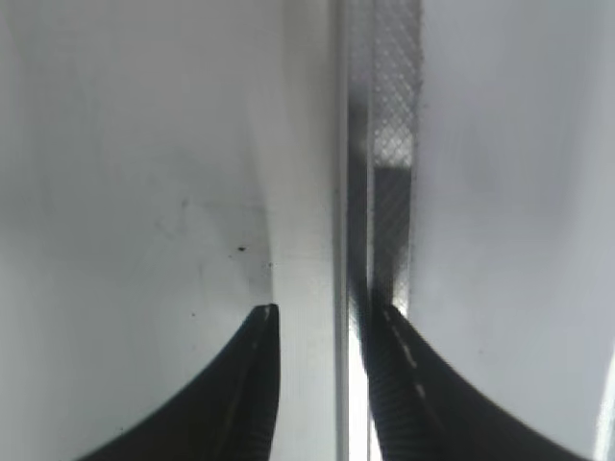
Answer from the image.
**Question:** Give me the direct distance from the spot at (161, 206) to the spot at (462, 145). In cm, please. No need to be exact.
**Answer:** approximately 8 cm

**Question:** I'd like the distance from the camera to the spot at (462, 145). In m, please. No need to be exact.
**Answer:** approximately 0.11 m

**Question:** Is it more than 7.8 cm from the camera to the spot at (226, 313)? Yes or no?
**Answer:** yes

